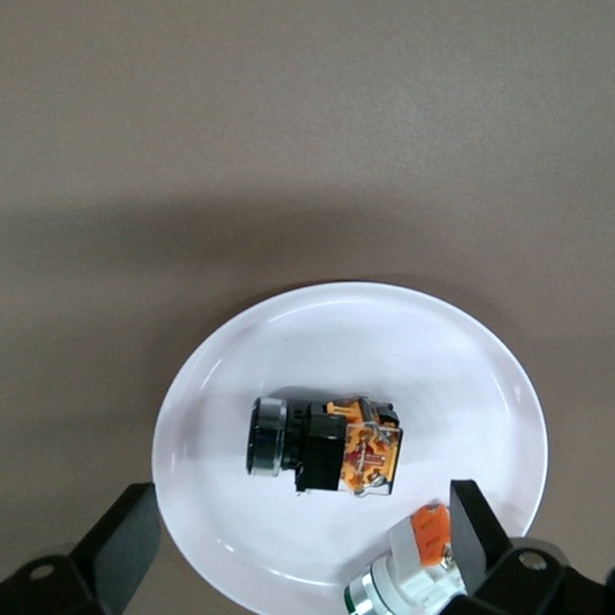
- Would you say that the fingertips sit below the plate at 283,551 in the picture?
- no
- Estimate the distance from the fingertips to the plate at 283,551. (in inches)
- approx. 4.7in
